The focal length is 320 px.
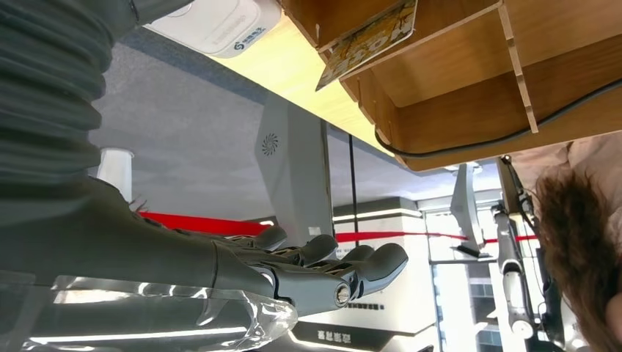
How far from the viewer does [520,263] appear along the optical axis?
5.377 feet

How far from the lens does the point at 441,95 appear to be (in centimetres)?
27.4

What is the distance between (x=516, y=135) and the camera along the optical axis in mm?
226

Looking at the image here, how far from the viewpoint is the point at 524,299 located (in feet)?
5.211

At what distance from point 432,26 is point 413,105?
11.2cm

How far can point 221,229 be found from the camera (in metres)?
1.104

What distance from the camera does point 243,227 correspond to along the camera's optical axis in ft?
3.906

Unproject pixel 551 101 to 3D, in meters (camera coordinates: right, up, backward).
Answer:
(0.171, 0.055, -0.221)

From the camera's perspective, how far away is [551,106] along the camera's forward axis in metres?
0.220

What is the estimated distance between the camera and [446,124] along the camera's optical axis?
26.4 centimetres

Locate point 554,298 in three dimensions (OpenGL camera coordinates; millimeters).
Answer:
(1180, -575, -1505)
